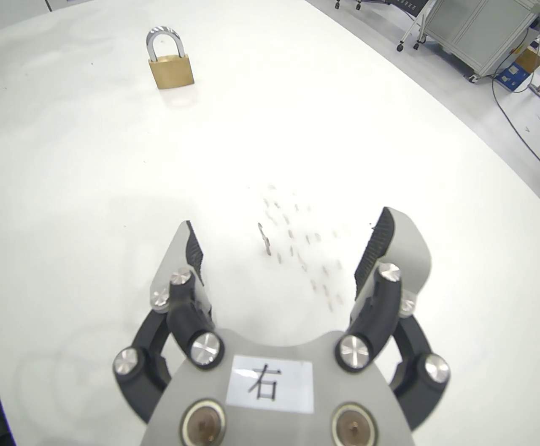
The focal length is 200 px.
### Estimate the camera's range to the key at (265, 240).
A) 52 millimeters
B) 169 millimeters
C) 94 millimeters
B) 169 millimeters

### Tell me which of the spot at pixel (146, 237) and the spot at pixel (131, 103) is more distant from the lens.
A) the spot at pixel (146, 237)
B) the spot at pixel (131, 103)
B) the spot at pixel (131, 103)

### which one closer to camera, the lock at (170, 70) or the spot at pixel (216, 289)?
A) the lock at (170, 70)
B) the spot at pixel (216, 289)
B) the spot at pixel (216, 289)

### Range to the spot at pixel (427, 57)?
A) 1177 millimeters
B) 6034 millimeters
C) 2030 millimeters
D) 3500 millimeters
C) 2030 millimeters

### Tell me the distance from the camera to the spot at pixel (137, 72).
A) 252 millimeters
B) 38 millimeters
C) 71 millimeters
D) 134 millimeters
A) 252 millimeters

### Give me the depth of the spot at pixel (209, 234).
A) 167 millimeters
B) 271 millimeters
A) 167 millimeters

